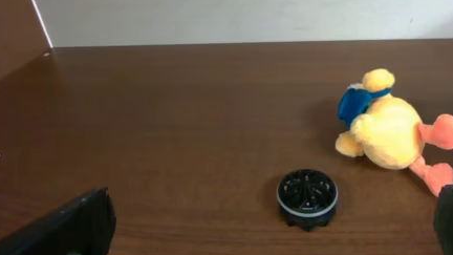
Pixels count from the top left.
How far ahead of the fingertips is the yellow plush duck, measured along the gripper's pointing direction in centimeters? Number only.
18

left or right of the jaws: the yellow plush duck
right

